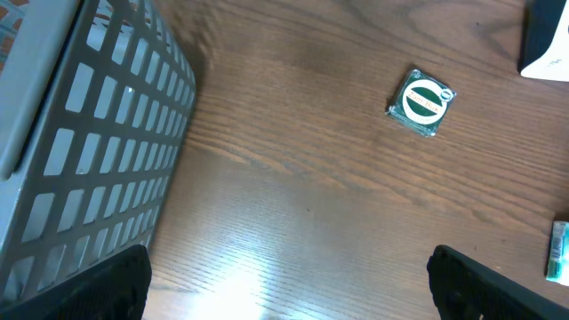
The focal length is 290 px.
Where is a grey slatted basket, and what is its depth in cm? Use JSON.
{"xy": [95, 116], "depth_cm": 18.2}
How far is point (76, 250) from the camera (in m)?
0.195
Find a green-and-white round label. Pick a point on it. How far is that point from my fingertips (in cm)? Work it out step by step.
Where the fingertips would meet: at (284, 262), depth ~ 9.5 cm
Green-and-white round label: at (425, 97), depth ~ 35.7 cm
Forward = object depth - fingertip depth = 35.7 - 9.5 = 26.2 cm
Right of the fingertips ~ 17.3 cm
Down from the fingertips ~ -11.3 cm
Distance = sqrt(forward**2 + right**2 + down**2) = sqrt(26.2**2 + 17.3**2 + (-11.3)**2) = 33.4 cm
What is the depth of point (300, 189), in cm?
38.1
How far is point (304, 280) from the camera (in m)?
0.376
